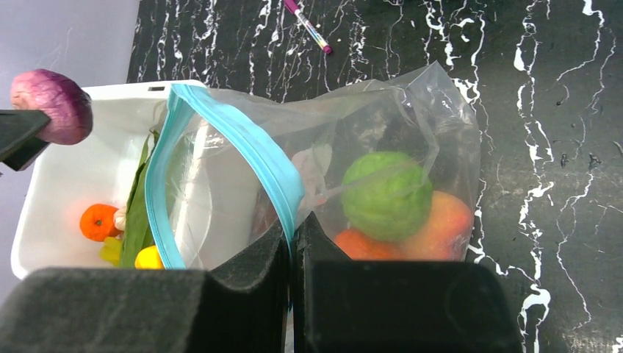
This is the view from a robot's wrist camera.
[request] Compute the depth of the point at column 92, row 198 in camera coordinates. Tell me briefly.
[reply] About 61.1 cm from the camera.
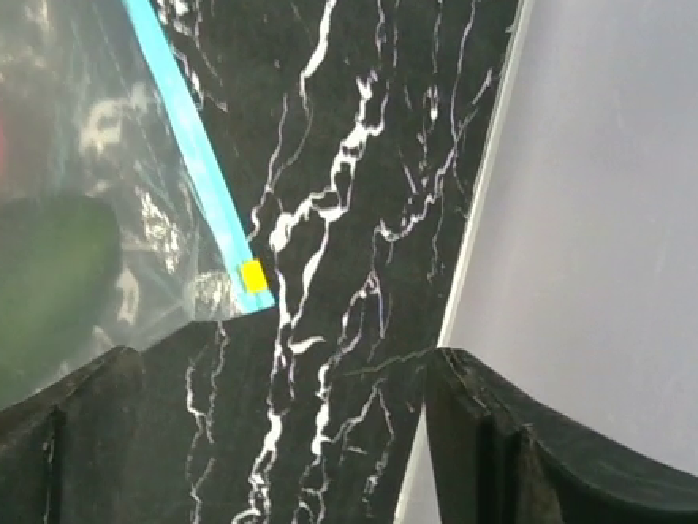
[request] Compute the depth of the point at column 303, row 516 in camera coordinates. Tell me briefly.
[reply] About 38.8 cm from the camera.
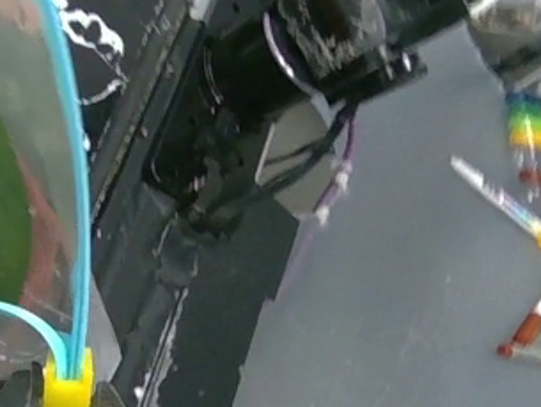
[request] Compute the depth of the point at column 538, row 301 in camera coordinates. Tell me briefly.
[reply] About 70.1 cm from the camera.
